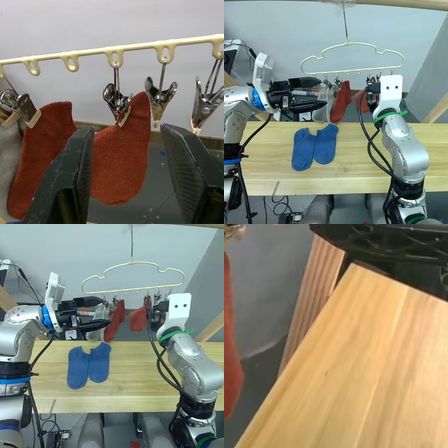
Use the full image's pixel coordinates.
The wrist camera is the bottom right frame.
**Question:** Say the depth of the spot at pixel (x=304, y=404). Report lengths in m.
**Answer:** 0.480 m.

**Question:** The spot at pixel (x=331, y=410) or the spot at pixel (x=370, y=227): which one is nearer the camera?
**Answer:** The spot at pixel (x=370, y=227).

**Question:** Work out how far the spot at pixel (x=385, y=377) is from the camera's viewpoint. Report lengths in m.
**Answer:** 0.528 m.

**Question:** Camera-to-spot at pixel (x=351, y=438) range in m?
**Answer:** 0.446 m.

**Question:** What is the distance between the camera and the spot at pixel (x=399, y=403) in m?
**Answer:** 0.492 m.

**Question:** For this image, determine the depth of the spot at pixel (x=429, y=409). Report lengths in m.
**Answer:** 0.489 m.

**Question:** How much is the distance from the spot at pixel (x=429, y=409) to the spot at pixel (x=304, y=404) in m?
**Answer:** 0.135 m.

